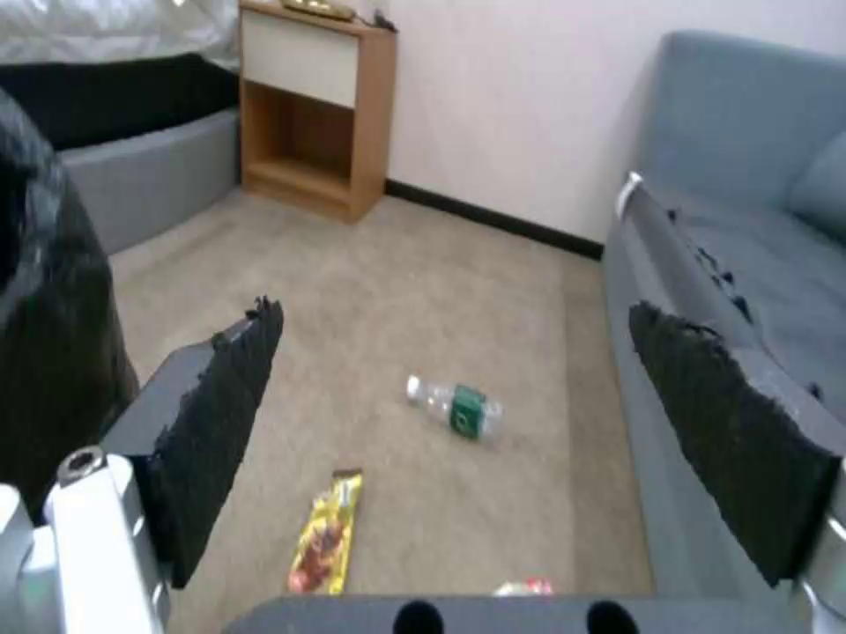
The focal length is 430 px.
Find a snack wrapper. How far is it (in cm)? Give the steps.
Pixel: (322, 557)
Endpoints: (304, 527), (351, 535)
Size in the image = sqrt((351 - 304)**2 + (535 - 527)**2) = 48 px
Actual size ~ 6.7 cm
Depth = focal length * actual size / size in the image = 430 * 6.7 / 48 = 60.0 cm
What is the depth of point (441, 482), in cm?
70.1
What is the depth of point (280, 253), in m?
1.182
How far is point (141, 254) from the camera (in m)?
1.047
